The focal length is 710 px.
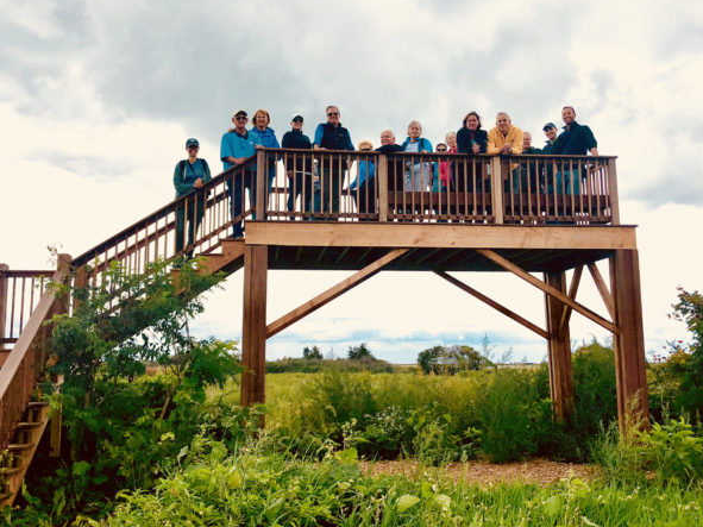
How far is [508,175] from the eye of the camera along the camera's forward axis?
33.8ft

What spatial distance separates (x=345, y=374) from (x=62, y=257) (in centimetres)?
510

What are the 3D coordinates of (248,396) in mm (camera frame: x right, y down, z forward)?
(-1273, 1632, 8870)

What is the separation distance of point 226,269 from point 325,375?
295 centimetres

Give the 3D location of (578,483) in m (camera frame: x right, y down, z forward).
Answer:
(1.52, 1.47, 4.85)

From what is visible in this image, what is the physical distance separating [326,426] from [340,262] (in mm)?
2628

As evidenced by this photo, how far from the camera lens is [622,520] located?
4.75 metres

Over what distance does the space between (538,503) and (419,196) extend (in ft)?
18.7

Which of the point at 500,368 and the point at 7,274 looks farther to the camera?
the point at 500,368

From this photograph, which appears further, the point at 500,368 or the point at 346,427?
the point at 500,368

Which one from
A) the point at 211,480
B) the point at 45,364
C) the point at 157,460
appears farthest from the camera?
the point at 45,364

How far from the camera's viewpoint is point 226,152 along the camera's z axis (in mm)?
10051

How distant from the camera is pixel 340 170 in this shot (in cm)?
964

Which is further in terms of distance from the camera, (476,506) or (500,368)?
(500,368)

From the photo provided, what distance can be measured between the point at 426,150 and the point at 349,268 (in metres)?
2.94

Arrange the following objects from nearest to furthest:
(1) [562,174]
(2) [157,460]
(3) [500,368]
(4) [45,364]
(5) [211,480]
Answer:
(5) [211,480]
(2) [157,460]
(4) [45,364]
(1) [562,174]
(3) [500,368]

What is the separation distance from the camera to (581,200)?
34.0 feet

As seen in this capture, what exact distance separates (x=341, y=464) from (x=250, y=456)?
64 centimetres

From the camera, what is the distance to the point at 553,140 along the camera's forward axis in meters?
10.9

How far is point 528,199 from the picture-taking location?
33.5 ft

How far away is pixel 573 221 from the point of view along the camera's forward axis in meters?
10.4

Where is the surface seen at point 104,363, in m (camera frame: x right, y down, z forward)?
(-2.77, 1.11, 8.05)

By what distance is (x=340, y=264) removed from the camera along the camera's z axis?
39.5 ft
